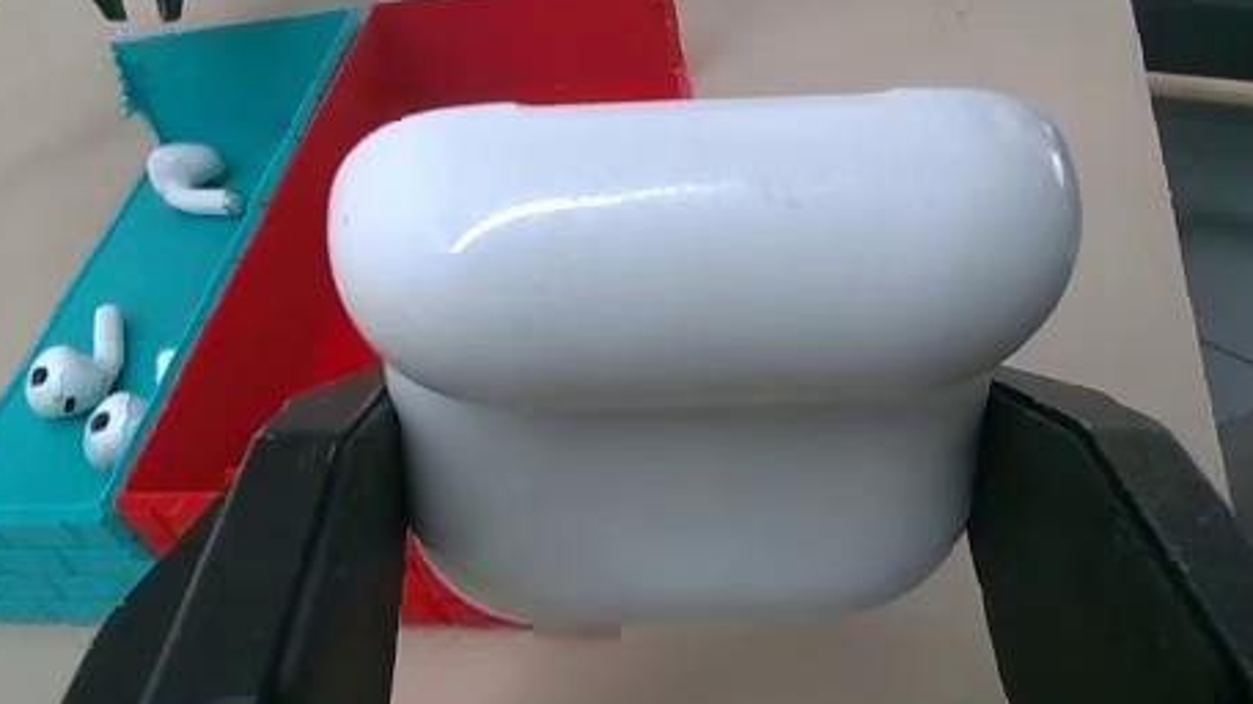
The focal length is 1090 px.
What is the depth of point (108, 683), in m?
0.063
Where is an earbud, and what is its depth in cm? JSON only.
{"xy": [97, 435], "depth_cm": 19.9}
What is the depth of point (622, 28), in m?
0.242
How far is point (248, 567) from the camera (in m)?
0.068
